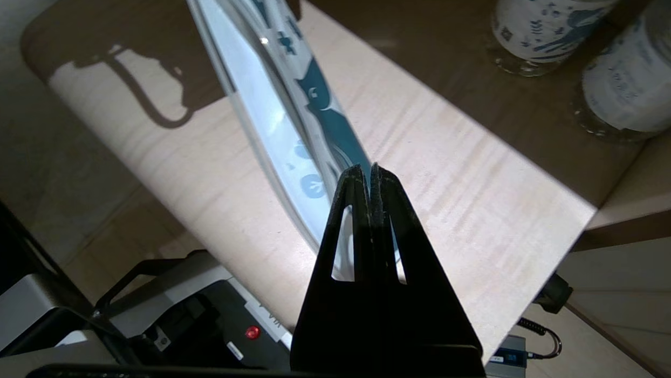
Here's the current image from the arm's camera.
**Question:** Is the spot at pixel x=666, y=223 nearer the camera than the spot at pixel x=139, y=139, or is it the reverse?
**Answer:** the spot at pixel x=666, y=223

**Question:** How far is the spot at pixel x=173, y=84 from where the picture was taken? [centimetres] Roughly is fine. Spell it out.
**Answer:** twenty-nine centimetres

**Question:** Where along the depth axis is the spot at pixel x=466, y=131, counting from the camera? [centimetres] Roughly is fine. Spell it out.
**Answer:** twenty-seven centimetres

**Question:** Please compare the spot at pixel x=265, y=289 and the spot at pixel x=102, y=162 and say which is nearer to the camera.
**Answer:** the spot at pixel x=265, y=289

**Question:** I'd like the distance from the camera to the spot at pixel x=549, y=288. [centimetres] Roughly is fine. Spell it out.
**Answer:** twenty-six centimetres

